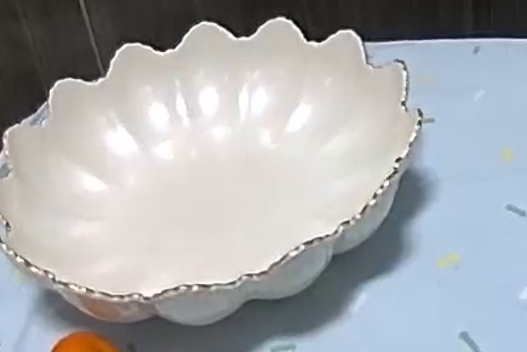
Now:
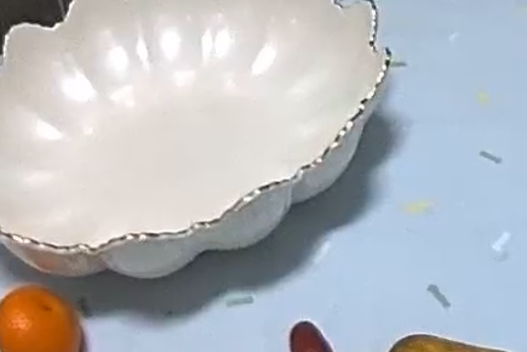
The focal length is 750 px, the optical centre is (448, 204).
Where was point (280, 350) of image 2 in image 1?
out of view
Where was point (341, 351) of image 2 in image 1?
out of view
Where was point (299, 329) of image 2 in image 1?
out of view
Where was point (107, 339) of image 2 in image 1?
out of view
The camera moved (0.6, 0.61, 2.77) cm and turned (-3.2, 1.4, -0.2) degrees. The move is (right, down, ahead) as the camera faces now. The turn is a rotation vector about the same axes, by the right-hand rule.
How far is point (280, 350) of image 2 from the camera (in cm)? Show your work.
In image 1: out of view, so can't triangulate
Depth by eye ~ 35.3 cm
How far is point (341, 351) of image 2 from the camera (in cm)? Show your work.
In image 1: out of view, so can't triangulate
Depth by eye ~ 35.2 cm
